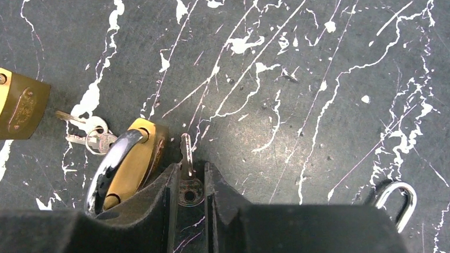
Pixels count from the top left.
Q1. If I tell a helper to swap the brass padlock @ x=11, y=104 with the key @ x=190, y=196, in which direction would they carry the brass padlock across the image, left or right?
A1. right

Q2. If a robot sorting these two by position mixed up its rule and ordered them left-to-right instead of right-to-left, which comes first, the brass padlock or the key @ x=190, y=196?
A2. the brass padlock

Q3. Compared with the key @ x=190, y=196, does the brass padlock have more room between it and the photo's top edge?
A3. no

